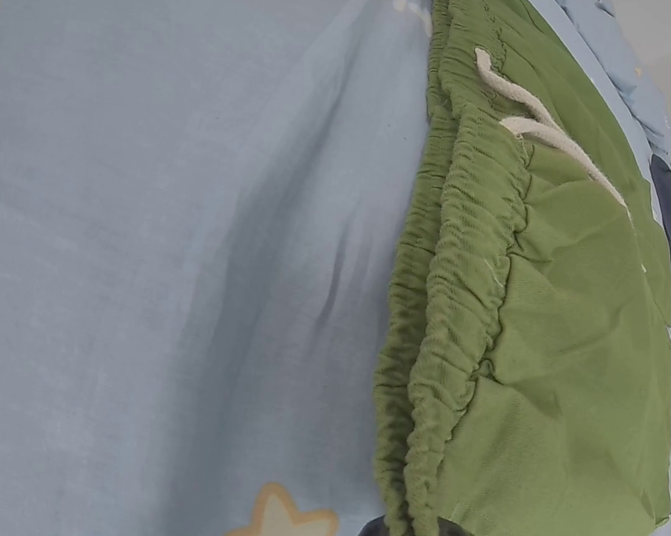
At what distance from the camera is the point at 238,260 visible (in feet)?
0.284

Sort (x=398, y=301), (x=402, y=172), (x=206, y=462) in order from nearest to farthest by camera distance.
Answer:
(x=206, y=462), (x=398, y=301), (x=402, y=172)

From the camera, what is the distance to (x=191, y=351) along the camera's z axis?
7.4 centimetres

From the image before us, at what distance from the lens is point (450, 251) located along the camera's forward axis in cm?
9.2

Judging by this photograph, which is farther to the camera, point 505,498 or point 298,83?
point 298,83

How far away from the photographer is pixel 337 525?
0.073 metres

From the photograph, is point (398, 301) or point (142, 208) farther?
point (398, 301)

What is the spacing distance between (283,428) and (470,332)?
5.8 centimetres

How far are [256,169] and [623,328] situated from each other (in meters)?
0.157

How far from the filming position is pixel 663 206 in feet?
1.491

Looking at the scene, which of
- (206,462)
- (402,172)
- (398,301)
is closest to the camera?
(206,462)

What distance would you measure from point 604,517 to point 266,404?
175mm

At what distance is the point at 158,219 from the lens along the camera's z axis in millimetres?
80

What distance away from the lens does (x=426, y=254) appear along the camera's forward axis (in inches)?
4.14

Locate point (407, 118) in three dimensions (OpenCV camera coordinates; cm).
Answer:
(2.7, -6.3, 13.3)

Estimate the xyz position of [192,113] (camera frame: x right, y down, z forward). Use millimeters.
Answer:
(-42, -45, 92)

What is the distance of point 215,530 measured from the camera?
2.39 inches

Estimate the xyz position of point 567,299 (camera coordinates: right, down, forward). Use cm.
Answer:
(8.2, 0.8, 9.7)

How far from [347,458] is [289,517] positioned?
0.92 inches

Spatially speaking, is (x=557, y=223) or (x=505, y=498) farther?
(x=557, y=223)

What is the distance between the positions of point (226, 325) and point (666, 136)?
3.478 ft

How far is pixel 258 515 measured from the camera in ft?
0.219

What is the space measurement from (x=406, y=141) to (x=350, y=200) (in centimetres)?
4.1
